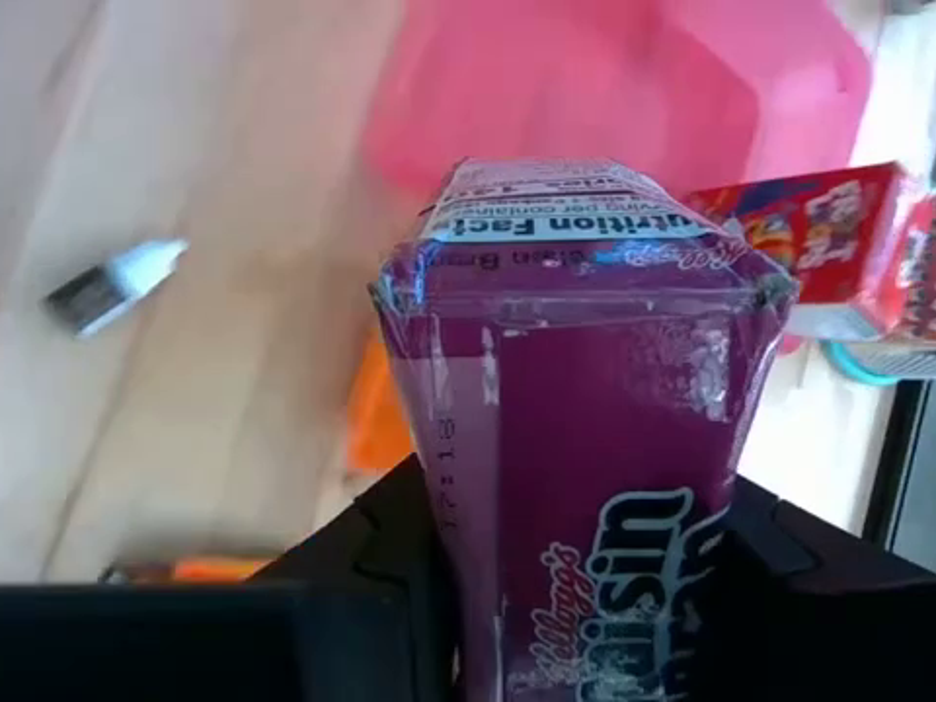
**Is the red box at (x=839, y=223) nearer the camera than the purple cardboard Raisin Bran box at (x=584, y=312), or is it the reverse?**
Closer: the purple cardboard Raisin Bran box

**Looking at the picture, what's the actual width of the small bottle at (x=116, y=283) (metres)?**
I'd say 0.017 metres.

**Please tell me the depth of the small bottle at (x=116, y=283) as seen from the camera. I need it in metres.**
Somewhere near 0.224 metres.

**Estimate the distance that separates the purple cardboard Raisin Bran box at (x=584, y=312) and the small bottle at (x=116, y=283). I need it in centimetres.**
About 22.0 centimetres apart.

